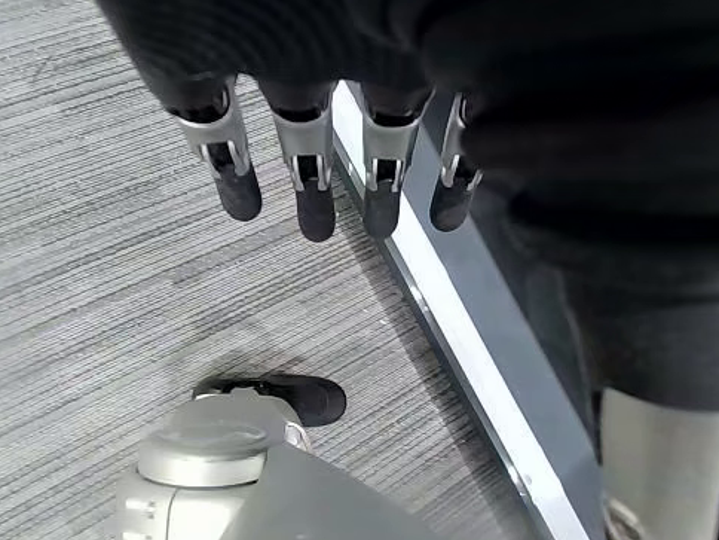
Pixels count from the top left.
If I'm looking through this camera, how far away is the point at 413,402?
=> Approx. 60.5 cm.
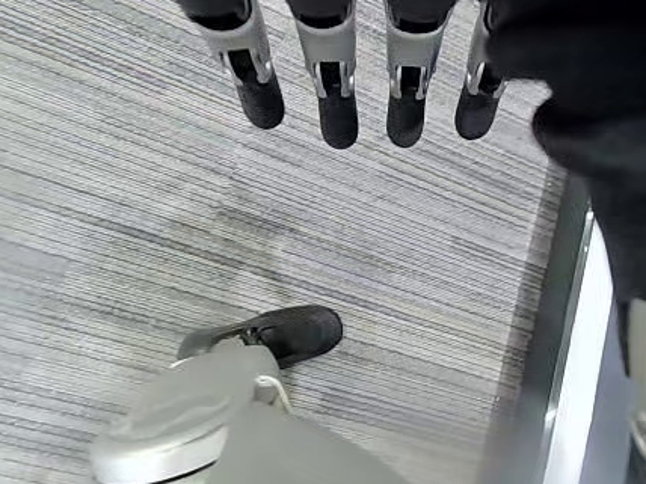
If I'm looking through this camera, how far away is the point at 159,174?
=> Approx. 57.0 cm.
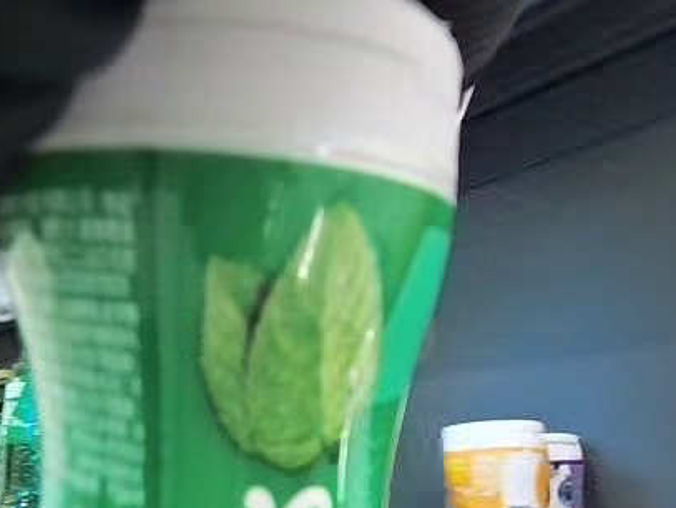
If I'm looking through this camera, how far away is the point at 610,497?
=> Approx. 42.0 cm.
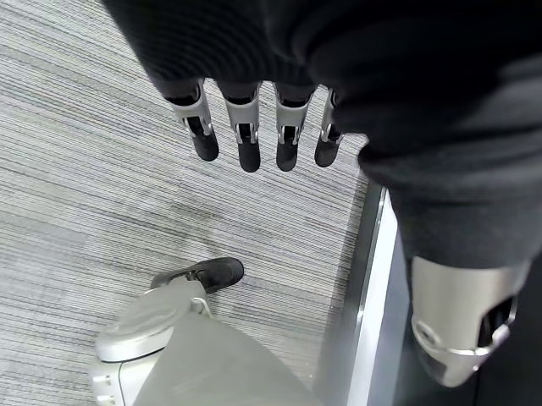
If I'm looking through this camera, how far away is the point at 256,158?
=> Approx. 21.3 cm.
